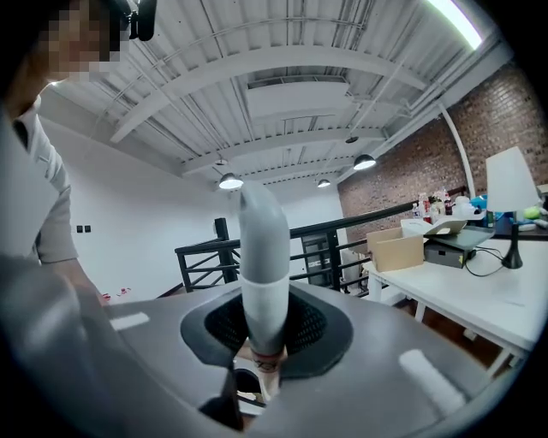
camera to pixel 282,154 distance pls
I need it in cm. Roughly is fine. That's 366 cm.
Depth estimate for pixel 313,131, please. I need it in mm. 2677 mm from the camera.
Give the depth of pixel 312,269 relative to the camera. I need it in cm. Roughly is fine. 599 cm from the camera.
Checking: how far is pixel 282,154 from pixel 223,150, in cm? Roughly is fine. ~172 cm
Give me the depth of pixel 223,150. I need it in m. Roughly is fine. I'd estimate 2.78 m.
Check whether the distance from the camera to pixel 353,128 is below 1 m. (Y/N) N
